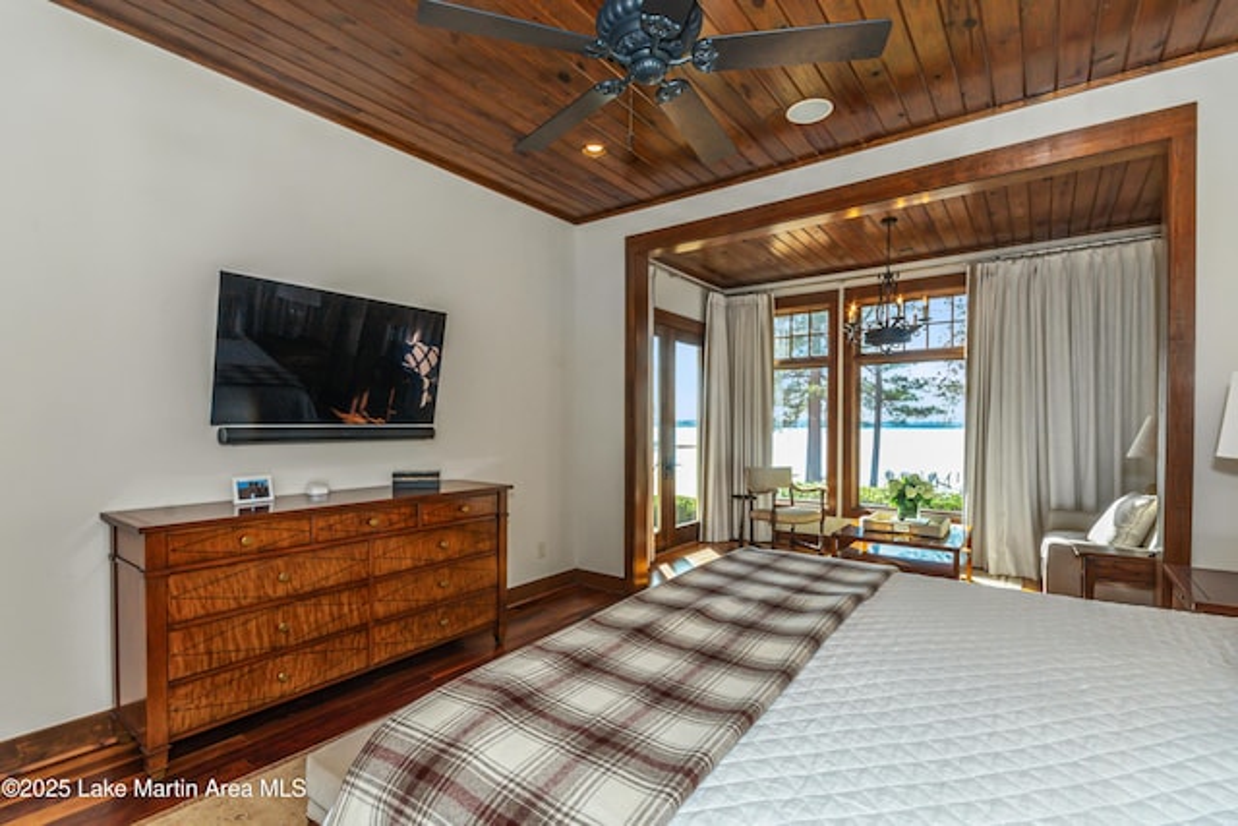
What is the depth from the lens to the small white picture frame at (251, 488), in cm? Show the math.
Edges: (232, 490), (273, 490)
True size parallel to the image plane ≈ 17.9 cm
Apparent size = 273 - 232 = 41 px
Focal length ≈ 580 px
Depth = focal length · true size / apparent size = 580 · 17.9 / 41 = 253.2 cm
